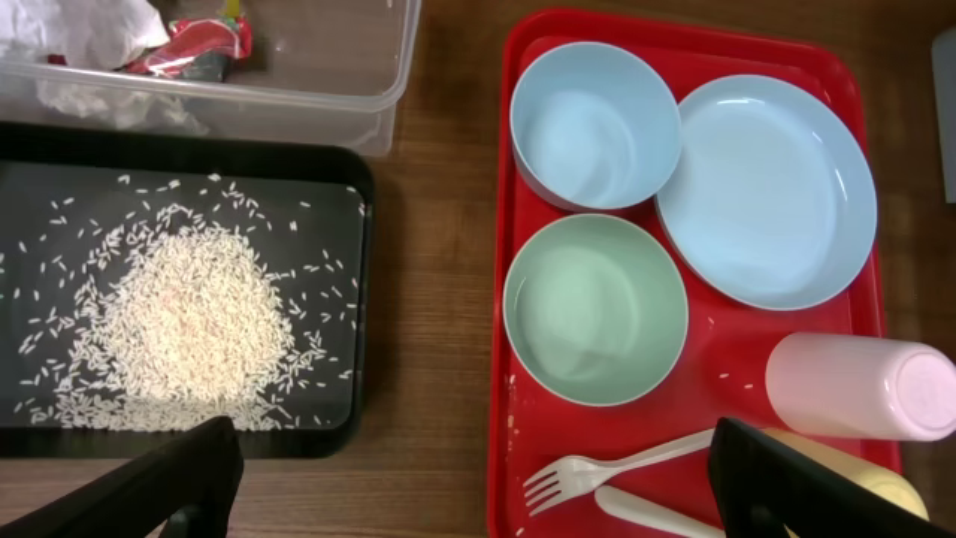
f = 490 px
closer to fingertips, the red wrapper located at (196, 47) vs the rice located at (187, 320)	rice
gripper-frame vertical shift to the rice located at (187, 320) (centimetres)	down 9
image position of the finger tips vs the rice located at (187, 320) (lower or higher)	lower
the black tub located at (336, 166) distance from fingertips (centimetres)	27
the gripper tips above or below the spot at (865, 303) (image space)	below
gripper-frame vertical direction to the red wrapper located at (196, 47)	up
